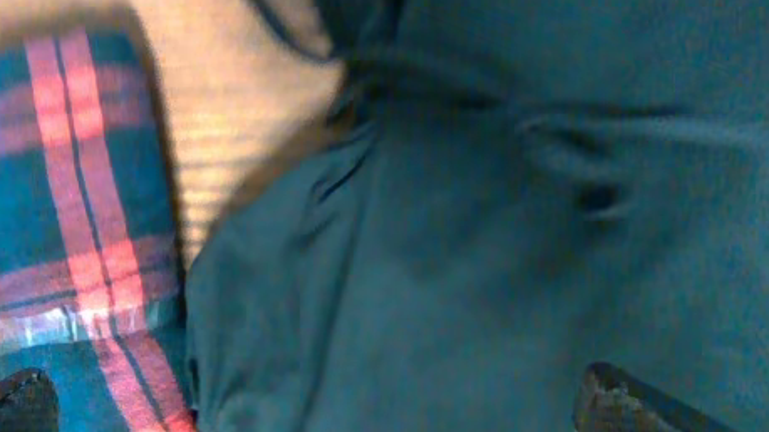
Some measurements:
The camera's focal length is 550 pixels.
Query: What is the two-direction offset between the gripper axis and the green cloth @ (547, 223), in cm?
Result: Right: 9.1cm / down: 2.5cm.
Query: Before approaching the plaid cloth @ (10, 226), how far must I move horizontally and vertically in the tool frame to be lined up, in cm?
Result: Left: 12.7cm / down: 4.0cm.
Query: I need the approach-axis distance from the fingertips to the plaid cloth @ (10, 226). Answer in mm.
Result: 134mm.
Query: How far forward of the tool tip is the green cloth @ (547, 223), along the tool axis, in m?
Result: 0.110m.
